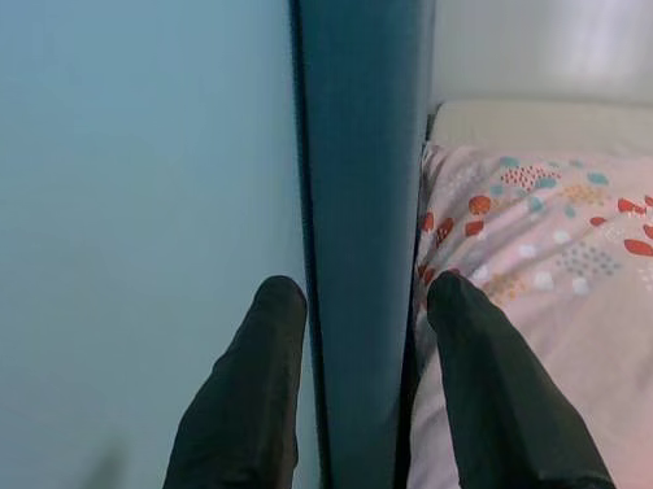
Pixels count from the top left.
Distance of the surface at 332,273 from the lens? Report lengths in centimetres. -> 45.8
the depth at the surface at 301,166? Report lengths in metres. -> 0.401
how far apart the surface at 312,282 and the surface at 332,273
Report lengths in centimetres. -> 2.3
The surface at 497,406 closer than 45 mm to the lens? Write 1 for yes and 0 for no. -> 0
